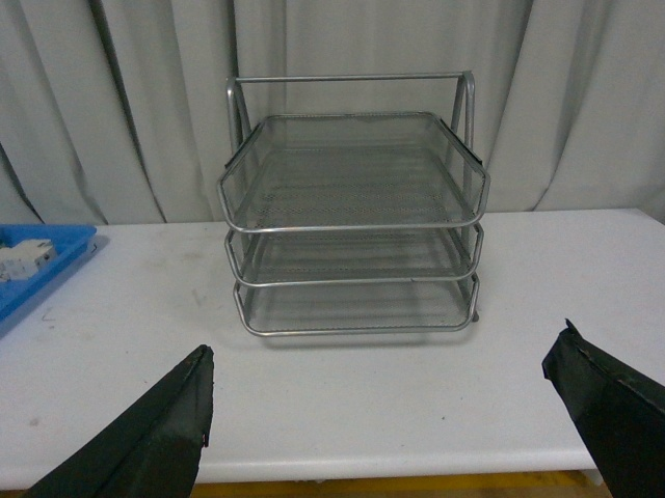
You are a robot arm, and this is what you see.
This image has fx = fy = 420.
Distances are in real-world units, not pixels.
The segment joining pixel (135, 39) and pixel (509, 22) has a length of 20 inches.
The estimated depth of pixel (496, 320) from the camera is 20 inches.
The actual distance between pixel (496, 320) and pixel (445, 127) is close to 10 inches.
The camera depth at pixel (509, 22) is 22 inches.
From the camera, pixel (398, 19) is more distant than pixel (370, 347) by 3 inches.
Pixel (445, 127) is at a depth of 22 inches.
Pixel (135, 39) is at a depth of 22 inches.
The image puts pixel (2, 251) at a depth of 24 inches.
